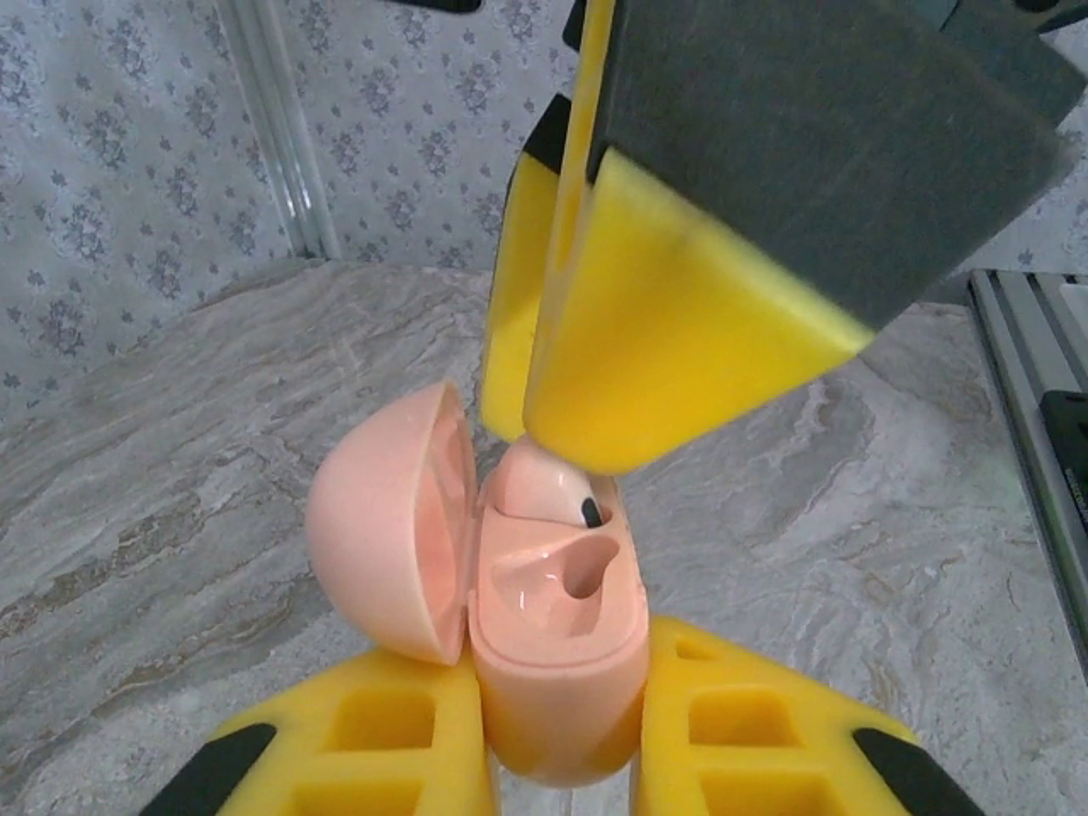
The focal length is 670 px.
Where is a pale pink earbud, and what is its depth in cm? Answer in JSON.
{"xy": [538, 485], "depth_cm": 8.9}
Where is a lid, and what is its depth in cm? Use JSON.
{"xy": [391, 502], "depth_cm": 6.8}
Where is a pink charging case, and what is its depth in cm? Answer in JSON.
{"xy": [417, 556], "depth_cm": 6.4}
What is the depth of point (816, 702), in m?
0.066
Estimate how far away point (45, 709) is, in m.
0.304
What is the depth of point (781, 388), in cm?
7.7
